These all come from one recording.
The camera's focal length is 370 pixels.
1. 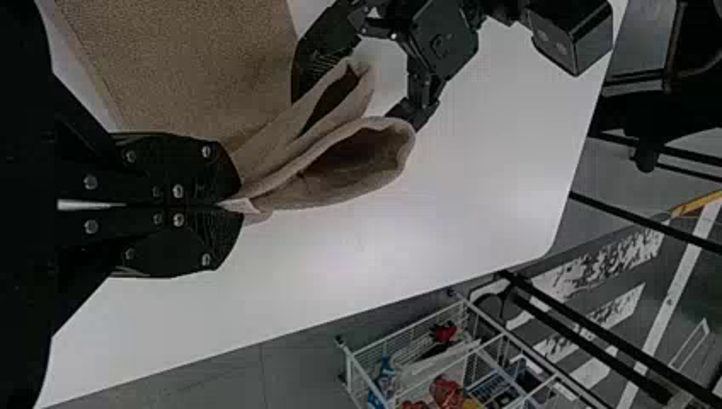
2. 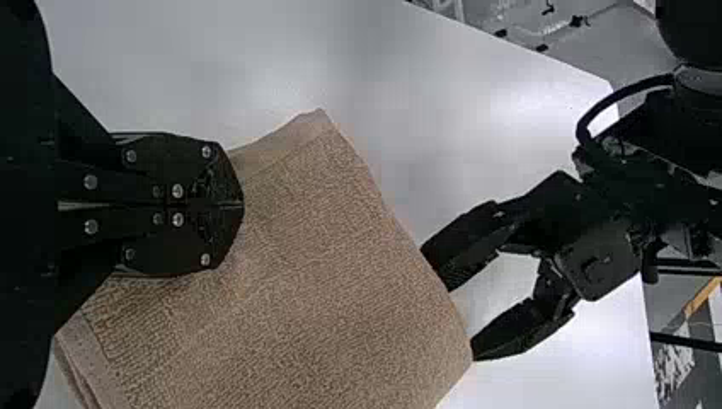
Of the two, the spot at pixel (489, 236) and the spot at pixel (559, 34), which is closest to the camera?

the spot at pixel (489, 236)

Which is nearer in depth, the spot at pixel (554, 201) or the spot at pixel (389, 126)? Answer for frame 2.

the spot at pixel (554, 201)

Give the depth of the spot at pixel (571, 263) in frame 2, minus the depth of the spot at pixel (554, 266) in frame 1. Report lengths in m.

-2.37 m

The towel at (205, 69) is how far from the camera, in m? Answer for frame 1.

0.34 m

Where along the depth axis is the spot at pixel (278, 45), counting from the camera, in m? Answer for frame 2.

0.26 m

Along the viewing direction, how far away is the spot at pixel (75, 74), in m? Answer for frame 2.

0.19 m

